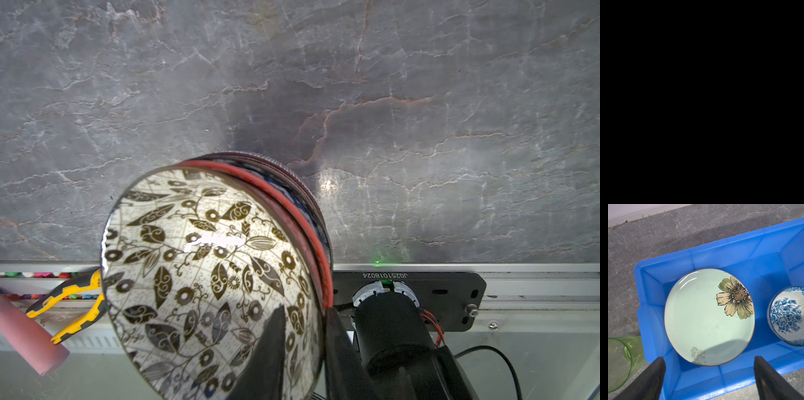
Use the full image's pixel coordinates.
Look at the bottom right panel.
the blue floral bowl located at 796,316 distance along gripper axis = 161 mm.
the pale green flower plate located at 701,319 observed depth = 254 mm.
the blue floral bowl located at 796,316 lateral displacement = Right 219 mm.
